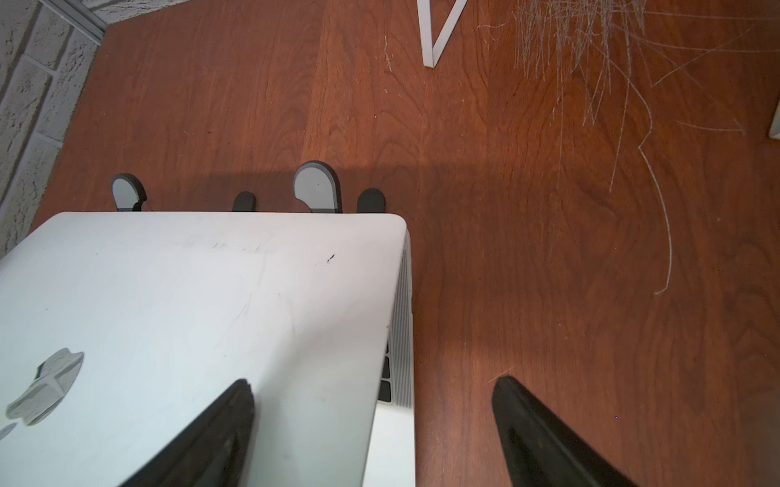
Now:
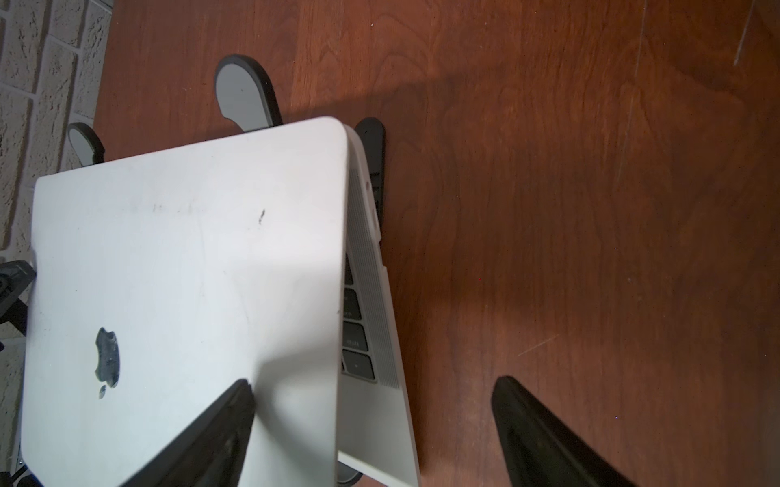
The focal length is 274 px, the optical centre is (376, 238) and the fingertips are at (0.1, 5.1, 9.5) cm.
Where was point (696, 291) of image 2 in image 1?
[598, 333]
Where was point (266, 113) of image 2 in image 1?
[334, 201]
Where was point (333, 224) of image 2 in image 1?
[392, 271]
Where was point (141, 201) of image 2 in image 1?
[201, 240]
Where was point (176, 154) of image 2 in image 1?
[254, 217]
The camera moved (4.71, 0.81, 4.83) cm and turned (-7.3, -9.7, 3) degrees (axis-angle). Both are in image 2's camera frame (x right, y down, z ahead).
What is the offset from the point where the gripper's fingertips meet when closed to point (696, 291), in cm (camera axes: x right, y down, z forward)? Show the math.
In image 1: (598, 333)
Lens distortion: small
Corrected for the turn = (598, 333) rotated by (7.3, 9.7, -3) degrees = (682, 294)
Shift in x = 682 − 696 = -14 px
Pixels from centre = 682 − 376 = 306 px
Depth = (focal length × move right − pixels from centre × move ahead) ÷ shift = (274 × 4.71 − 306 × 4.83) ÷ (-14) = (1290.54 − 1477.98) ÷ (-14) = -187.44 ÷ (-14) = 13.4 cm
Right of the camera = (x − centre x) × depth ÷ focal length = (696 − 376) × 13.4 ÷ 274 = 15.6 cm
Down from the camera = (y − centre y) × depth ÷ focal length = (291 − 238) × 13.4 ÷ 274 = 2.6 cm
From the fingertips = (right, down, depth) − fingertips = (15.6, 2.6, 13.4) − (0.1, 5.1, 9.5) = (15.5, -2.5, 3.9) cm
Would the fingertips close on that exact spot? no
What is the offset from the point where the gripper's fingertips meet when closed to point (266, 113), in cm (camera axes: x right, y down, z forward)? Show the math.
In image 1: (334, 201)
Lens distortion: small
Corrected for the turn = (334, 201) rotated by (7.3, 9.7, -3) degrees = (377, 166)
Shift in x = 377 − 266 = 111 px
Pixels from centre = 377 − 376 = 1 px
Depth = (focal length × move right − pixels from centre × move ahead) ÷ shift = (274 × 4.71 − 1 × 4.83) ÷ 111 = (1290.54 − 4.83) ÷ 111 = 1285.71 ÷ 111 = 11.6 cm
Right of the camera ≈ -4.7 cm
Down from the camera ≈ -5.0 cm
From the fingertips = (right, down, depth) − fingertips = (-4.7, -5.0, 11.6) − (0.1, 5.1, 9.5) = (-4.8, -10.1, 2.1) cm
Would the fingertips close on that exact spot? no
